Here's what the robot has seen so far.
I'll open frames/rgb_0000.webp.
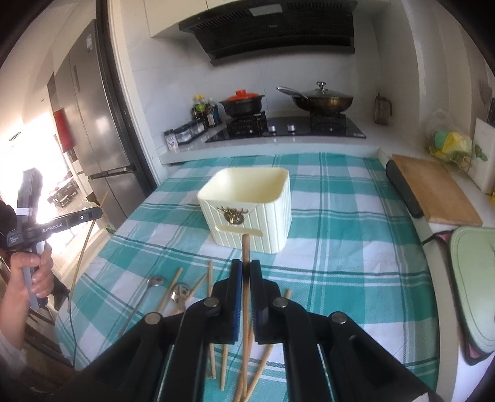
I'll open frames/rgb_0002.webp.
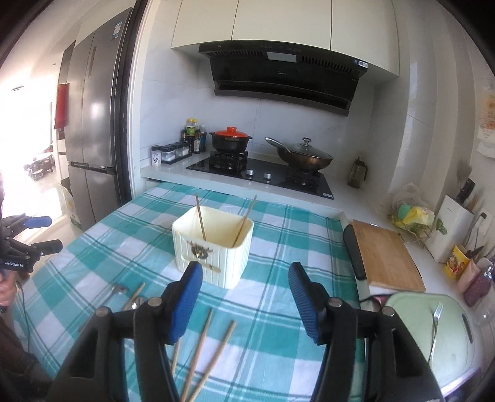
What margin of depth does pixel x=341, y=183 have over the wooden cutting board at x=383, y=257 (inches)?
25.2 in

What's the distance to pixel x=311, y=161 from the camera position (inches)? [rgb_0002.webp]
33.7 in

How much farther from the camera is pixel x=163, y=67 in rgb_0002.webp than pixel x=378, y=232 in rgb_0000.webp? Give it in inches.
16.9 in

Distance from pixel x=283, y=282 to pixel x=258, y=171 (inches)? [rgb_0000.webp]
9.1 in

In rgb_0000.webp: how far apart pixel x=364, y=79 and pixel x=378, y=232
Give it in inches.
41.3 in

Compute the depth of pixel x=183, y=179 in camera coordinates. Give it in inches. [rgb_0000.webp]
29.0 in

